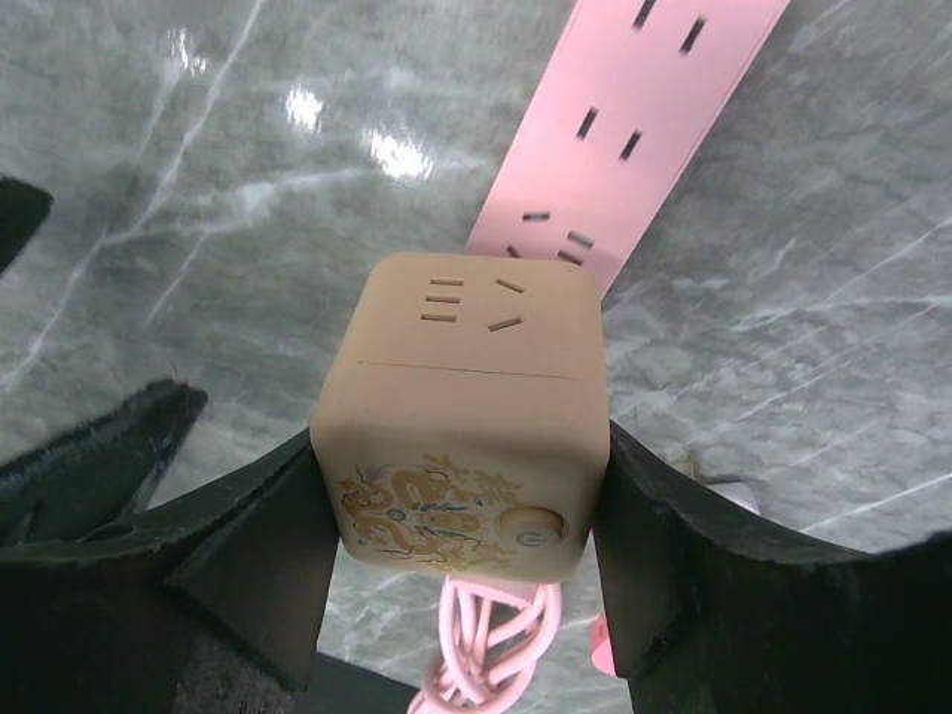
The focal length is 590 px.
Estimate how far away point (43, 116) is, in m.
0.194
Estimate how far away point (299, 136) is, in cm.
18.8
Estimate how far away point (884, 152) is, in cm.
17.2
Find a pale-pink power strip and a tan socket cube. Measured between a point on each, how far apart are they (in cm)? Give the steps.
Pale-pink power strip: pixel (640, 78), depth ≈ 14.3 cm
Tan socket cube: pixel (461, 417), depth ≈ 10.4 cm
Offset across the image ≈ 9.0 cm
Depth offset = 14.3 - 10.4 = 3.9 cm
Straight-line distance = √(offset across the image² + depth offset²) = √(9.0² + 3.9²) = 9.8 cm
